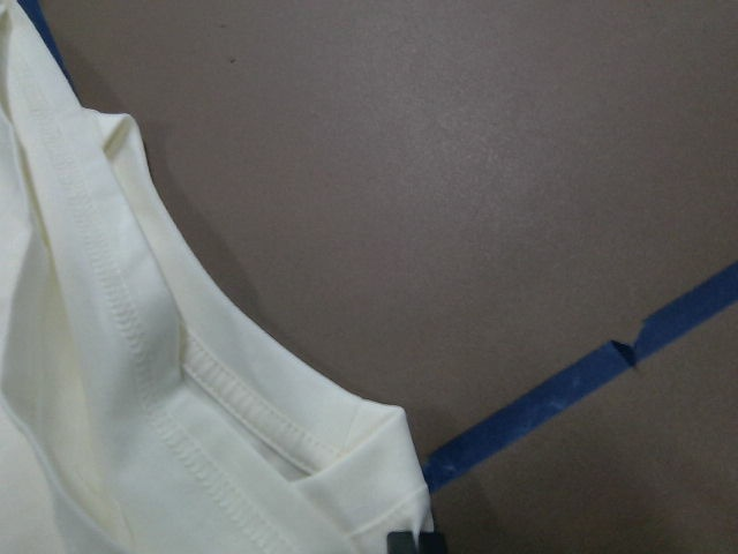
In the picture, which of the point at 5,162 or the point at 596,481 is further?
the point at 5,162

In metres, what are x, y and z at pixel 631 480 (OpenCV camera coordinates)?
(0.075, 0.059, 0.152)

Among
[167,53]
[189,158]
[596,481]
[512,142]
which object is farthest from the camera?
[167,53]

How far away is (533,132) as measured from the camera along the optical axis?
19.7cm

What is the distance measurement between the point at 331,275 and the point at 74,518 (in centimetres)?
12.0

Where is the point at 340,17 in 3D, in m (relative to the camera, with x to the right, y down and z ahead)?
(-0.013, -0.112, 0.232)

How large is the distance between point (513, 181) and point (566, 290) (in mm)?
44

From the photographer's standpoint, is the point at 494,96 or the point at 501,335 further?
the point at 494,96

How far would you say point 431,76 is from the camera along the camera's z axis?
21.3cm

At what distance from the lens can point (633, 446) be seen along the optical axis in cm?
15.5

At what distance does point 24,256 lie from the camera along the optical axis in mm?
210

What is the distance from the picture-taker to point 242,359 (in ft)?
0.62

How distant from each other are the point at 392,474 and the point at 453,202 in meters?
0.10

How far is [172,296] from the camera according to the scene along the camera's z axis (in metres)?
0.20

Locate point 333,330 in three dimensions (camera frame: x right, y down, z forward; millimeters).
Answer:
(-13, 20, 189)

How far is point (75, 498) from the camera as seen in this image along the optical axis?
0.18m

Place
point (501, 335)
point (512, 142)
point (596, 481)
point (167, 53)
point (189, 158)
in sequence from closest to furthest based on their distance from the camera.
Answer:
point (596, 481)
point (501, 335)
point (512, 142)
point (189, 158)
point (167, 53)

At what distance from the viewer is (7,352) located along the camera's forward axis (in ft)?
0.63

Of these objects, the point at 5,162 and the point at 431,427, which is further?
the point at 5,162

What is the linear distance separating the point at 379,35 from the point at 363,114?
39 millimetres

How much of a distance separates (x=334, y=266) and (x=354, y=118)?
6.3cm

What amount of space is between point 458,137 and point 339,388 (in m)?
0.10

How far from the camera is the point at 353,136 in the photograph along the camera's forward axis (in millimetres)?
212
